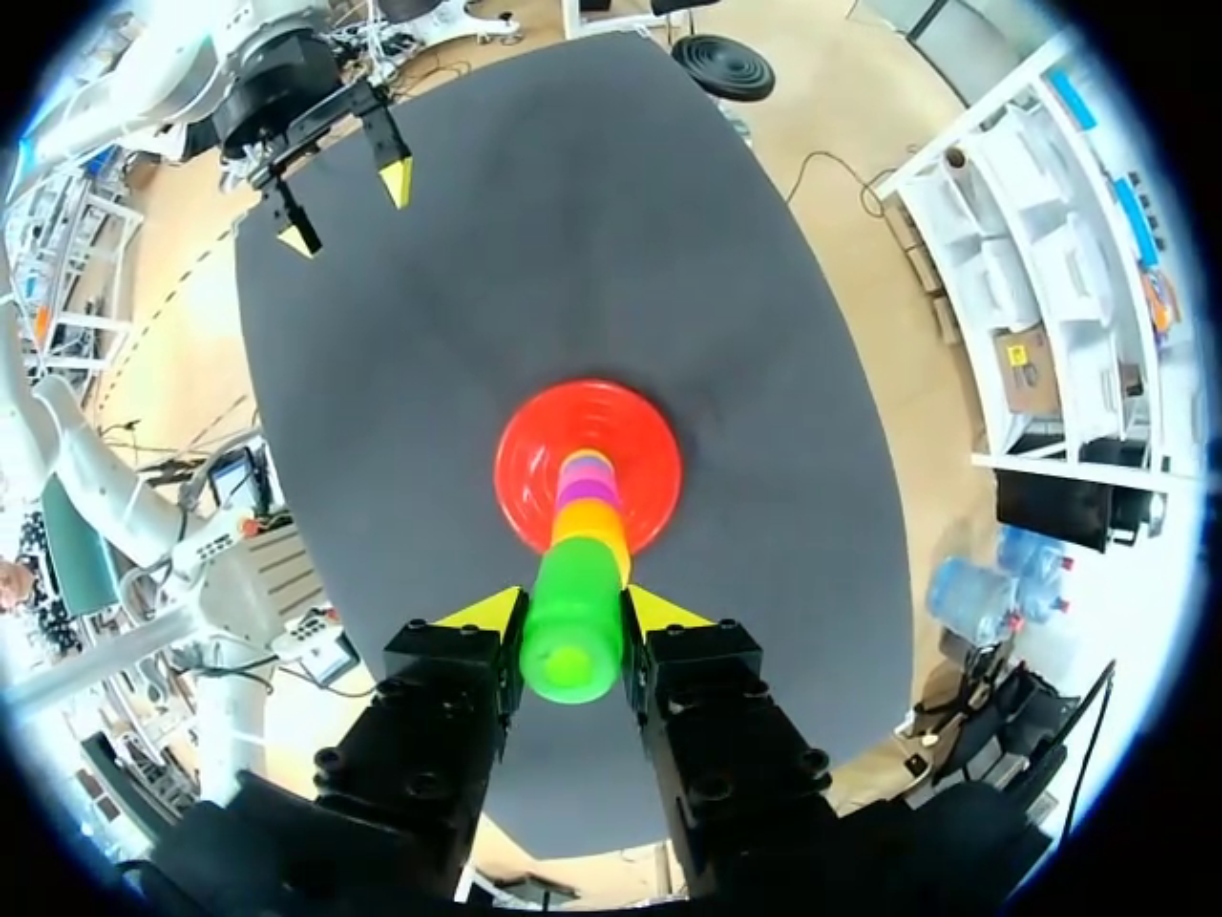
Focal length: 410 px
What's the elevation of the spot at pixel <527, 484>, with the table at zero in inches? 0.8 in
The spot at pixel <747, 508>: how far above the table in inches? 0.0 in
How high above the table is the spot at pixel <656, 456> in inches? 0.7 in
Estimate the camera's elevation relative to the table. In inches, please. 14.7 in
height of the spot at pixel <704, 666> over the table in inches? 11.9 in
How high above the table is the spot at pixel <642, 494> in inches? 0.8 in
